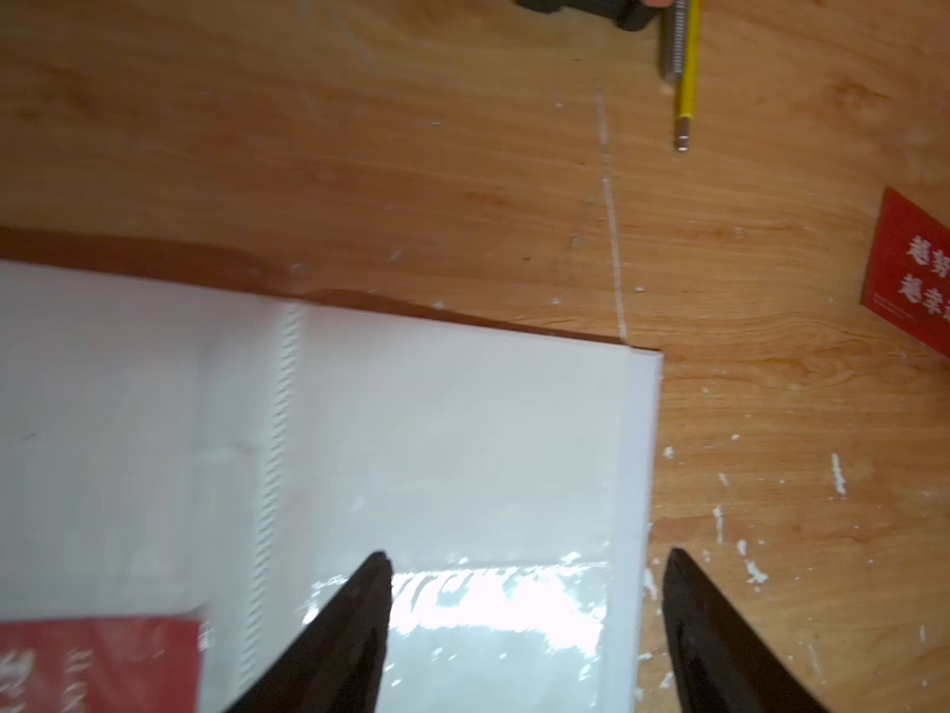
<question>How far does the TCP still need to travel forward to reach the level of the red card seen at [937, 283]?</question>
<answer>9.4 in.</answer>
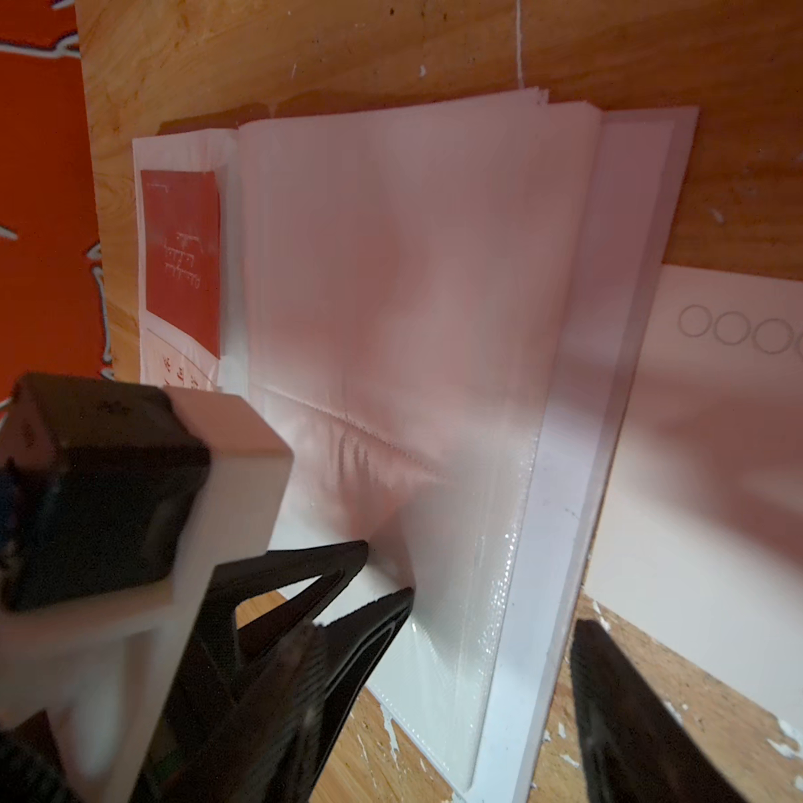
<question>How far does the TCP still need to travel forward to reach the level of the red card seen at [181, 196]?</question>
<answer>9.1 in.</answer>
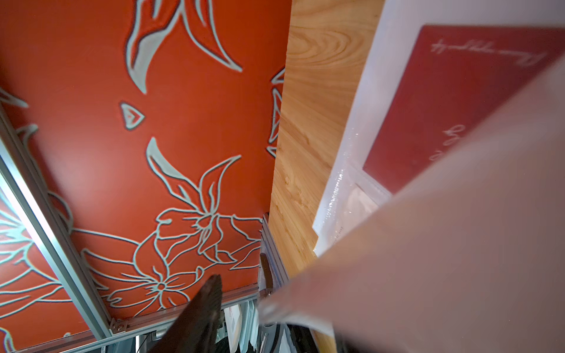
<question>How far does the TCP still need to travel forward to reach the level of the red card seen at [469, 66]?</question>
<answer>1.8 in.</answer>
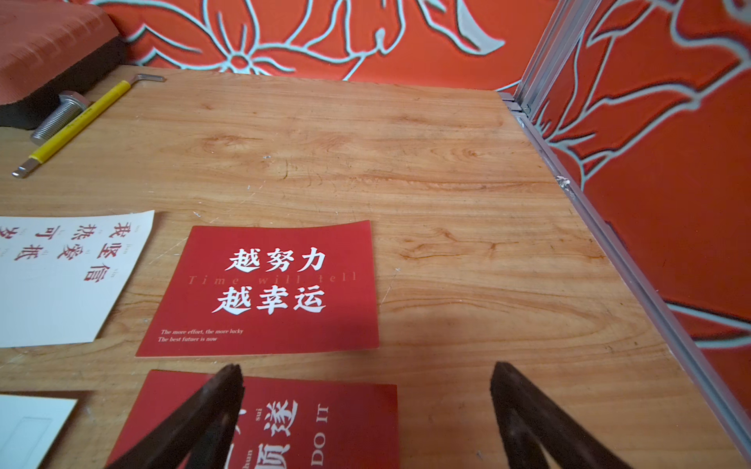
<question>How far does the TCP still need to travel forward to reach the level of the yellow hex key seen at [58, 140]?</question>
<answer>7.7 in.</answer>
